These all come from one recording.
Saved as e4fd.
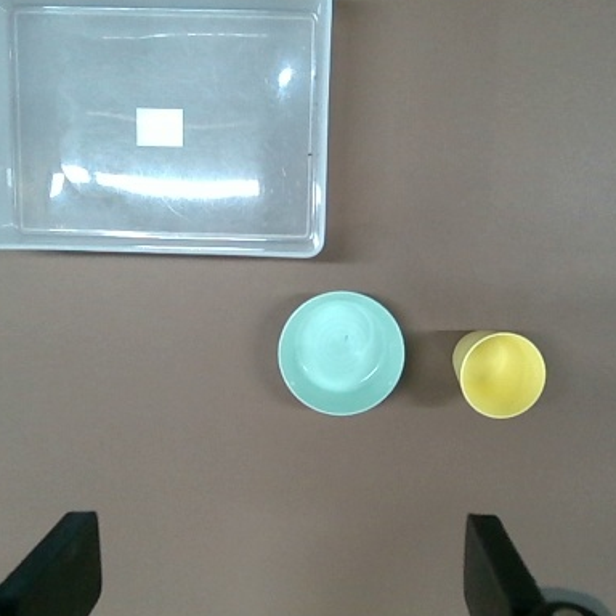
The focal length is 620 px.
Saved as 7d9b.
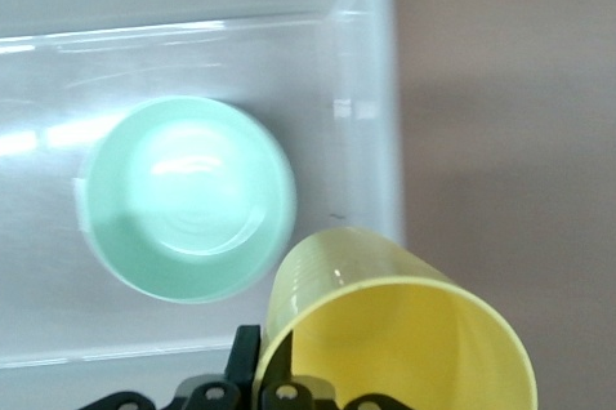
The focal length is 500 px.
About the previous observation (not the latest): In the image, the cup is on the right.
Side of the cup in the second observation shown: left.
